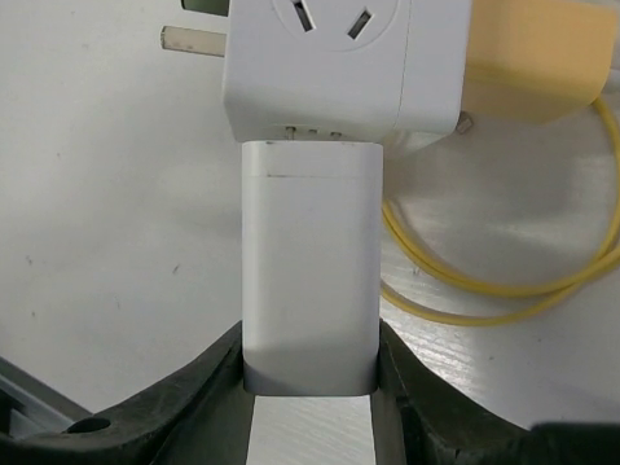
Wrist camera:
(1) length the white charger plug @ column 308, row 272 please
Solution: About 5.6 centimeters.
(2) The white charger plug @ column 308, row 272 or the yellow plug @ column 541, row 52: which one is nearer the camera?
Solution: That's the white charger plug.
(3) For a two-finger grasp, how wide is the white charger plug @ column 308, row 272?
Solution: Approximately 3.1 centimeters.
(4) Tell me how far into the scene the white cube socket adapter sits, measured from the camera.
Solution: It's about 11.3 centimeters away.
